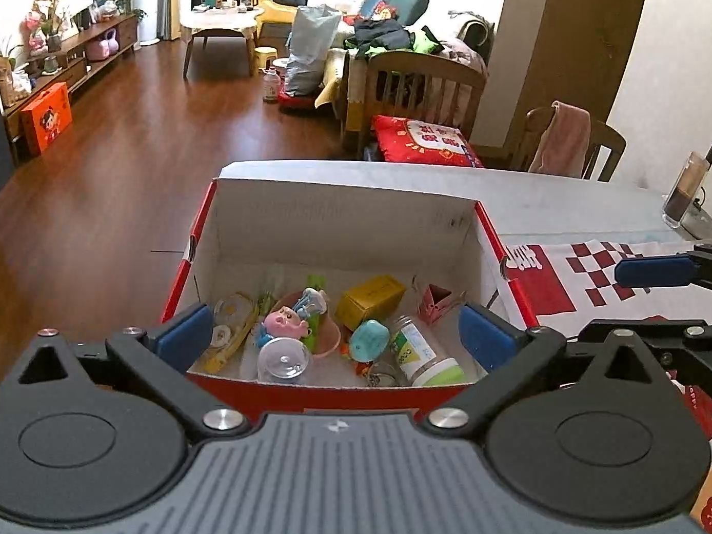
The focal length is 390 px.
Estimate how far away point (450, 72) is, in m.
1.283
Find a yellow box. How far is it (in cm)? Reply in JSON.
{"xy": [372, 298], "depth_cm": 34.9}
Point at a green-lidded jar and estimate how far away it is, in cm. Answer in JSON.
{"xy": [423, 352], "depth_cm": 30.6}
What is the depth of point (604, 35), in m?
1.922
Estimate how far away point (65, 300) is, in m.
1.125
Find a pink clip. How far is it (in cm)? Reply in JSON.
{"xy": [436, 301], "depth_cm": 36.2}
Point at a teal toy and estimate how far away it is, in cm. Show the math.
Location: (369, 339)
Edges: (352, 358), (385, 325)
Span in the image = √((385 - 352)² + (358 - 325)²) = 47 px
True span ≈ 4.0 cm
Depth = focal length · true span / span in the image = 390 · 4.0 / 47 = 33.2 cm
